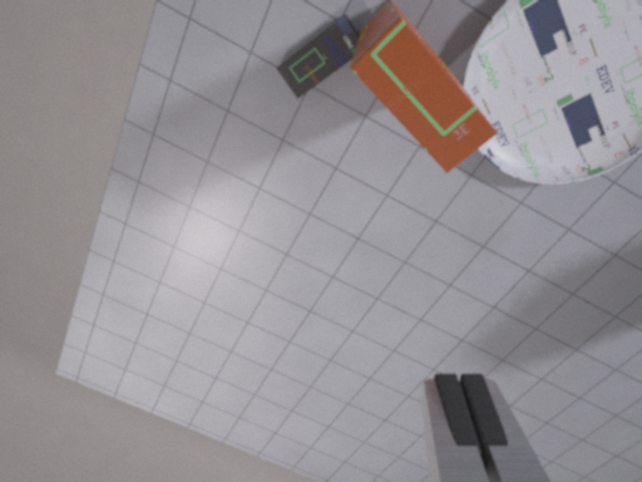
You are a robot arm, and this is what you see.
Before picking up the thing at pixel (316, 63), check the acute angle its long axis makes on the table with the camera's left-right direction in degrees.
36
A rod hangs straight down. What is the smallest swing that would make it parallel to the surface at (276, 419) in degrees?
90
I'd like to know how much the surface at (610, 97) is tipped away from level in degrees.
0
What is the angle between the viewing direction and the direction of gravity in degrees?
31
